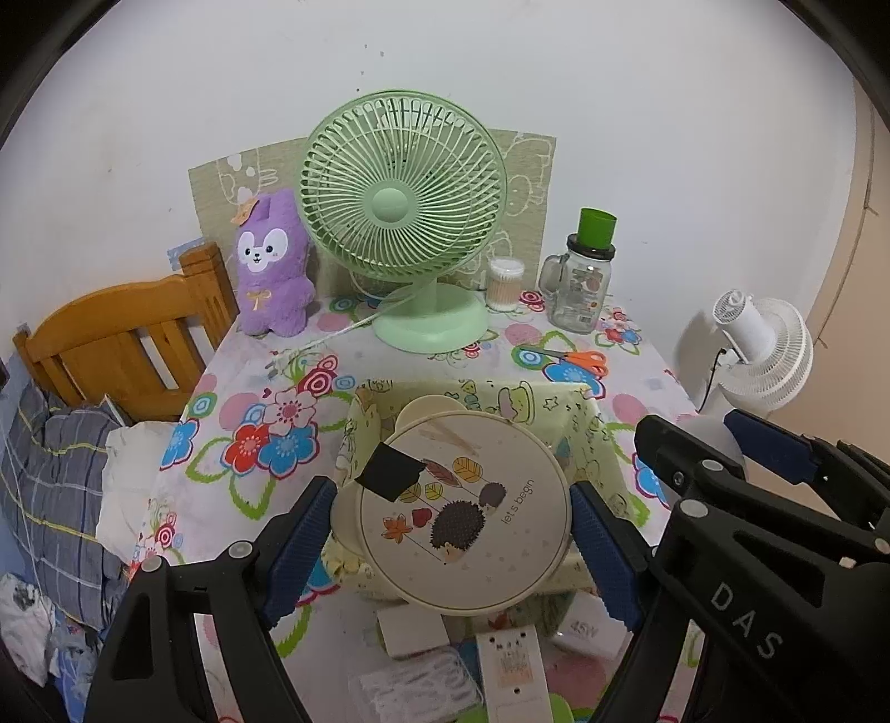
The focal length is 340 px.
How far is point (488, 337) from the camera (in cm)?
48.2
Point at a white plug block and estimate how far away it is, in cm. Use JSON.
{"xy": [411, 634], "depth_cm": 19.6}
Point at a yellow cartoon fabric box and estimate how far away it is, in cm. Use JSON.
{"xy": [581, 422], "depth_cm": 27.1}
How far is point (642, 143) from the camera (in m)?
0.40
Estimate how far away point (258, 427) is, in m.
0.36
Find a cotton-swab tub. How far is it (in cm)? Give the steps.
Pixel: (504, 283)
Endpoints: (486, 282), (521, 286)
Size in the image = sqrt((521 - 486)^2 + (286 - 282)^2) = 35 px
Real size: about 5.5 cm
Distance = focal length * real size / size in the image = 340 * 5.5 / 35 = 53.4 cm
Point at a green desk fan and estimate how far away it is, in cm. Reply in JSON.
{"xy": [403, 222], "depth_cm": 29.2}
